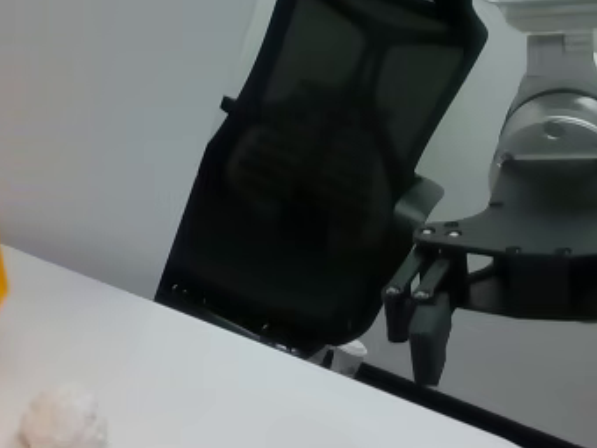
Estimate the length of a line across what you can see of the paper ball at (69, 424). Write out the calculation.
Real span: about 4.5 cm
Endpoints: (24, 412), (107, 435)
Span in the image = sqrt((107 - 24)^2 + (435 - 412)^2) = 86 px
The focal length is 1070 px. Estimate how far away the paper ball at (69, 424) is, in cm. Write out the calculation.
Depth = focal length * real span / span in the image = 1070 * 4.5 / 86 = 56.0 cm
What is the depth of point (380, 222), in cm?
229.7
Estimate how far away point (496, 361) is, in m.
2.675
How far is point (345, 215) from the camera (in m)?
2.340
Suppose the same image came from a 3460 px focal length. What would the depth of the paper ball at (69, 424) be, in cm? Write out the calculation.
Depth = focal length * real span / span in the image = 3460 * 4.5 / 86 = 181.0 cm
